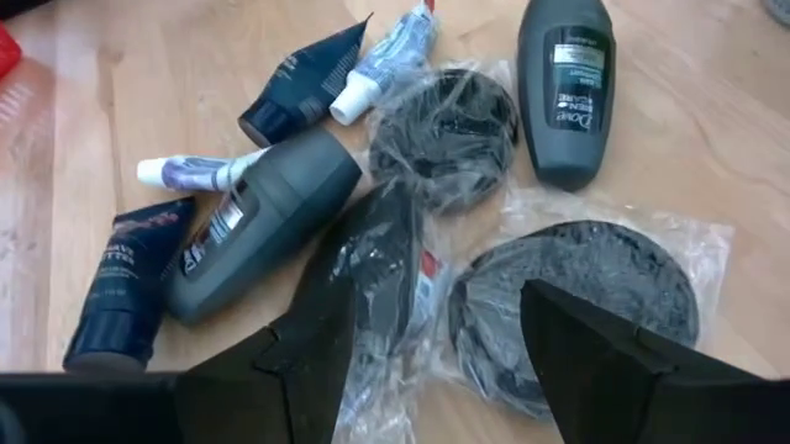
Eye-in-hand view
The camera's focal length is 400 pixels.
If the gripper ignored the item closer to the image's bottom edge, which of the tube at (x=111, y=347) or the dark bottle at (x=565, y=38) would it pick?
The dark bottle.

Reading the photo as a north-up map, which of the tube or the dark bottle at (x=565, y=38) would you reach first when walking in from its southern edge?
The tube.

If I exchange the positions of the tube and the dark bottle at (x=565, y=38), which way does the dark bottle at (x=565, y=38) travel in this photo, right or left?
Left.

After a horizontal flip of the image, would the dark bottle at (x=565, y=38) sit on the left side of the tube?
Yes.

